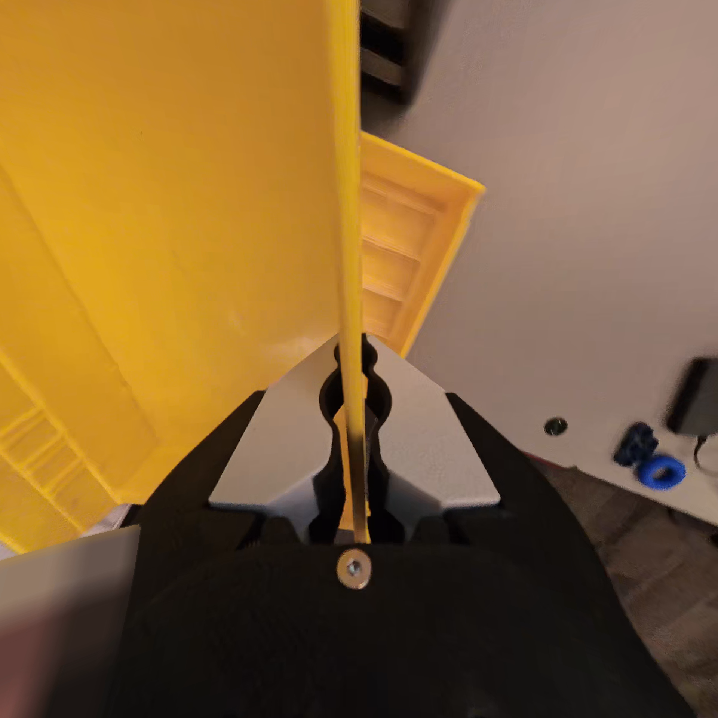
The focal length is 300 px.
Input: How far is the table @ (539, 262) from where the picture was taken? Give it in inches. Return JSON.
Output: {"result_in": 15.9}
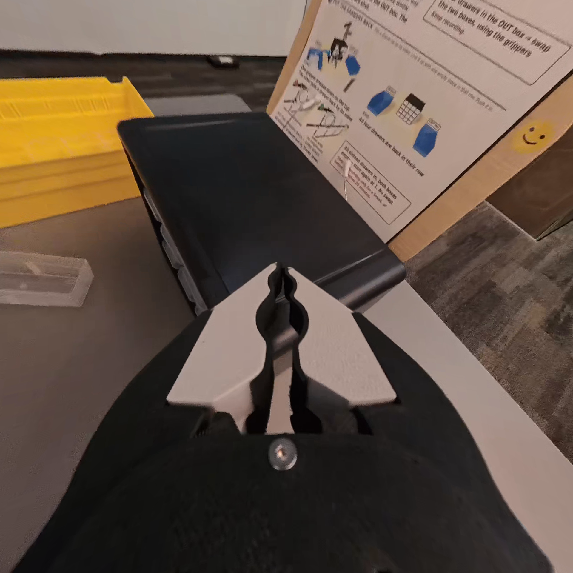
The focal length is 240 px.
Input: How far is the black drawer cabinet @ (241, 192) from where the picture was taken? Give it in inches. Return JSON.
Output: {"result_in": 8.3}
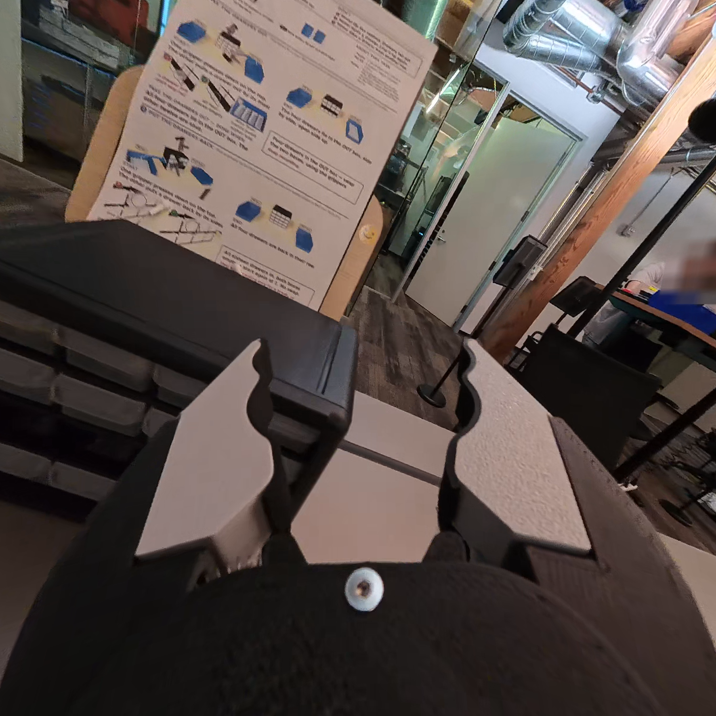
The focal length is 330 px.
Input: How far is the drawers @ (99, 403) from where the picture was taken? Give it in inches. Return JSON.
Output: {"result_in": 9.0}
